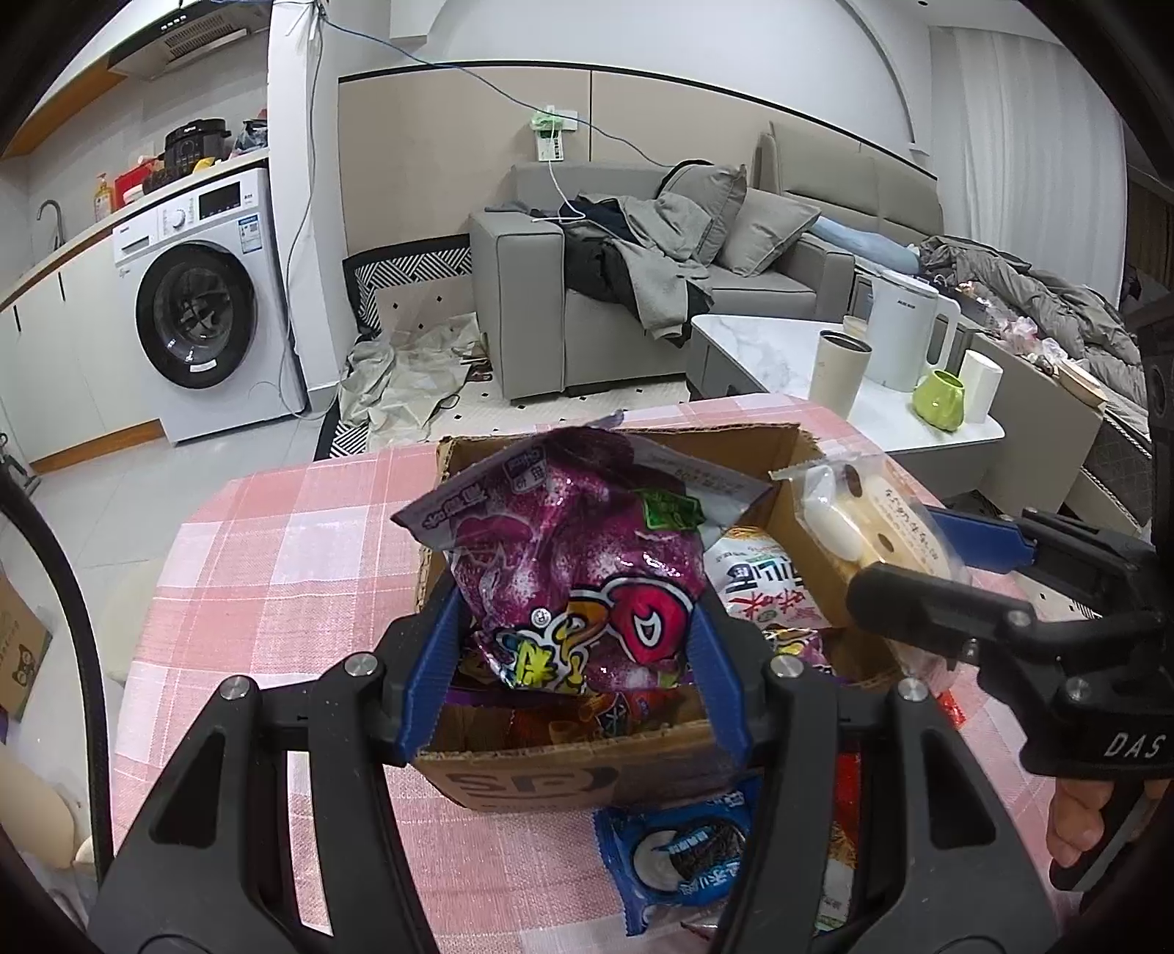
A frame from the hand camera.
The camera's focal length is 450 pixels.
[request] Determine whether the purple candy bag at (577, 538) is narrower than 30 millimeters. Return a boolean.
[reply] False
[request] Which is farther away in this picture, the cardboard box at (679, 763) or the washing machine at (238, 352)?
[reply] Of the cardboard box at (679, 763) and the washing machine at (238, 352), the one farther from the camera is the washing machine.
